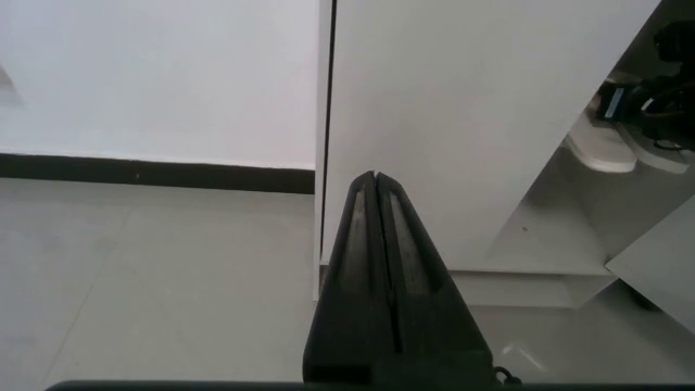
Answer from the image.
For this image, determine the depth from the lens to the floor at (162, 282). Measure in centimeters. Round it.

58 centimetres

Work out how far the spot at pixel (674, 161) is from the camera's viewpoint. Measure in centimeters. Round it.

34 centimetres

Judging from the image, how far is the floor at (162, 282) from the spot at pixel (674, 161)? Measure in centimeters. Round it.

70 centimetres

